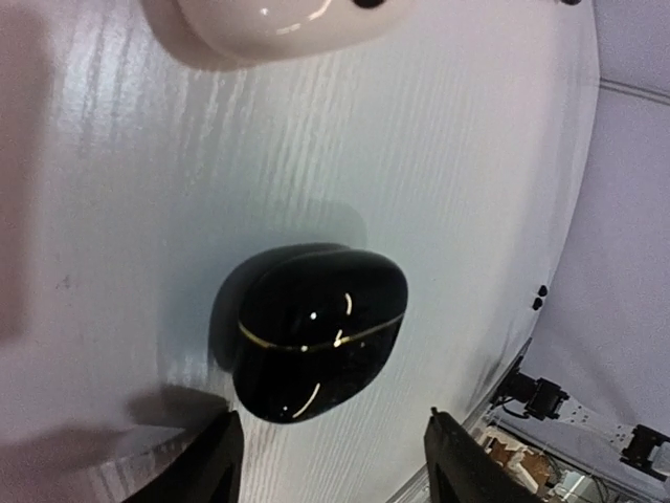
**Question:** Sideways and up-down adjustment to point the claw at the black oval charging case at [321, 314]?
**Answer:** Jog 0.2cm to the left and 4.4cm up.

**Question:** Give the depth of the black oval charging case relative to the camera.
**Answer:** About 7.2cm.

